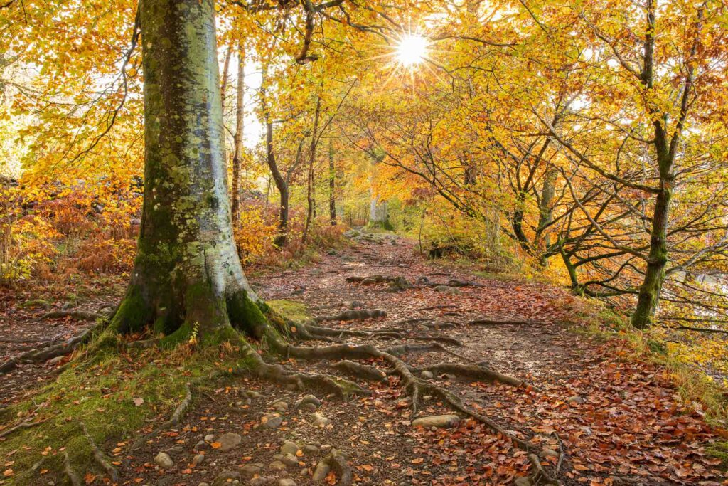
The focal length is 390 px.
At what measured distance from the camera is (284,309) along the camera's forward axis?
7332 mm

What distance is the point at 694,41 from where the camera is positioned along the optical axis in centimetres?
651

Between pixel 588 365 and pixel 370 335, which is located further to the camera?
pixel 370 335

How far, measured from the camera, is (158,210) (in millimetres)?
4805

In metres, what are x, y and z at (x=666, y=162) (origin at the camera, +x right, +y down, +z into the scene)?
(5.34, -1.42, 6.91)

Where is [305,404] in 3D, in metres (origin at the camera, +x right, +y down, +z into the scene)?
(-0.63, 1.73, 4.19)

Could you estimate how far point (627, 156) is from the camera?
10695 mm

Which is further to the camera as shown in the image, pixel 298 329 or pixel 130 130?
pixel 130 130

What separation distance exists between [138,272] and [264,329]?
1728 millimetres

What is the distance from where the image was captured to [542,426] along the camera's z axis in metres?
3.75

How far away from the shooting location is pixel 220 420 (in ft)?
12.6

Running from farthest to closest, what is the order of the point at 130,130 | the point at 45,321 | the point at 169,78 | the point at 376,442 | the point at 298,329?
the point at 130,130 → the point at 45,321 → the point at 298,329 → the point at 169,78 → the point at 376,442

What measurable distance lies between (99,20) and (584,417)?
972cm

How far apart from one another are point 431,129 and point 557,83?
4813 mm

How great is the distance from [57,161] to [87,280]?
154 inches

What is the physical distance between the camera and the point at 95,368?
14.4ft

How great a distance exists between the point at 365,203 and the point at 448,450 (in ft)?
99.3

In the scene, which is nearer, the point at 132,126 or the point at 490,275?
the point at 132,126

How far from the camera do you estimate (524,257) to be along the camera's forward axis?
44.4 ft

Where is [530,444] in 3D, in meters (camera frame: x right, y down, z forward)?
(1.44, 1.75, 3.39)

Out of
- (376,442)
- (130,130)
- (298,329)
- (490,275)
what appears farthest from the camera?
(490,275)

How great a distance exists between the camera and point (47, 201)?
10.8 metres

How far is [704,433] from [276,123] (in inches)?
629
